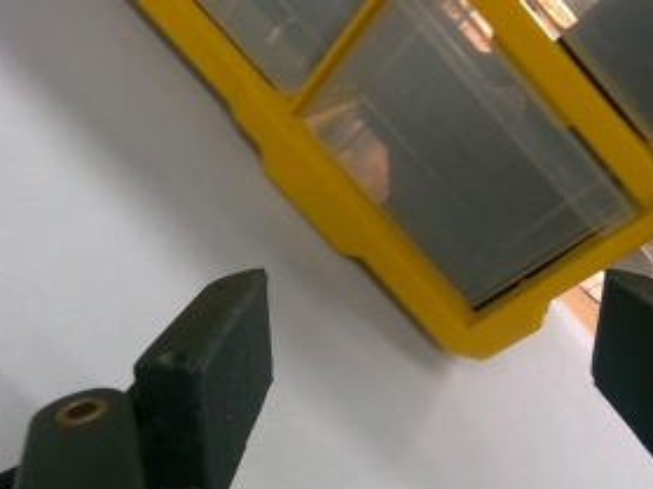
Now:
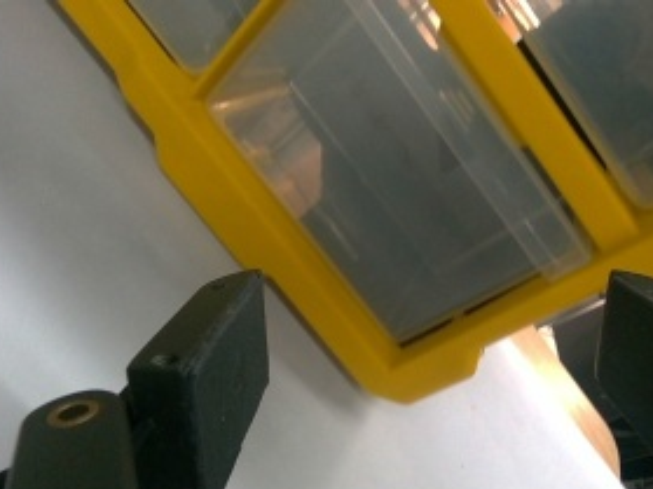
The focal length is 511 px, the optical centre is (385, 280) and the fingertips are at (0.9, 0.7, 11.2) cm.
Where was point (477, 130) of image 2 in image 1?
[530, 115]
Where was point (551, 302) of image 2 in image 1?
[603, 256]
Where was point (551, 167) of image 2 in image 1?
[594, 140]
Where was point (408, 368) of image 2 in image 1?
[482, 327]
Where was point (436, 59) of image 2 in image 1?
[490, 60]
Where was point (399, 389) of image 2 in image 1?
[475, 346]
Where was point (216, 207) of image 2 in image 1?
[313, 203]
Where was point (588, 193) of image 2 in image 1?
[629, 160]
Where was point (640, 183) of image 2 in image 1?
out of view
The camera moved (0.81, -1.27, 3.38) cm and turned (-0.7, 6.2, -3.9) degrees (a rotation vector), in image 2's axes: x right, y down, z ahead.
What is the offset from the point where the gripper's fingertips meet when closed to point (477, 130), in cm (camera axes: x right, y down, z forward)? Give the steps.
In image 1: (530, 115)
Lens distortion: small
Without the rotation = (530, 115) rotated by (0.7, -6.2, 3.9) degrees = (483, 121)
Shift in y = 121 - 130 = -9 px, too small to triangulate
Depth: about 14.4 cm
Right of the camera = (x - centre x) * depth / focal length = (477 - 385) * 14.4 / 511 = 2.6 cm
Down from the camera = (y - centre y) * depth / focal length = (130 - 280) * 14.4 / 511 = -4.2 cm
Offset = (right, down, depth) - fingertips = (2.6, -4.2, 14.4) - (0.9, 0.7, 11.2) = (1.7, -4.9, 3.2) cm
Between the fingers? no
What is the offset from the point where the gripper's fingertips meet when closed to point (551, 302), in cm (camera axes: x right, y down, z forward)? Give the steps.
In image 1: (603, 256)
Lens distortion: small
Without the rotation = (603, 256) rotated by (0.7, -6.2, 3.9) degrees = (542, 263)
Shift in y = 263 - 302 = -39 px
Pixels from centre = 263 - 280 = -17 px
Depth = (focal length * move down - pixels from centre * move ahead) / shift = (511 * (-1.27) - (-17) * 3.38) / (-39) = (-648.97 - (-57.46)) / (-39) = -591.51 / (-39) = 15.2 cm
Right of the camera = (x - centre x) * depth / focal length = (551 - 385) * 15.2 / 511 = 4.9 cm
Down from the camera = (y - centre y) * depth / focal length = (302 - 280) * 15.2 / 511 = 0.7 cm
Offset = (right, down, depth) - fingertips = (4.9, 0.7, 15.2) - (0.9, 0.7, 11.2) = (4.0, 0.0, 4.0) cm
Between the fingers? no
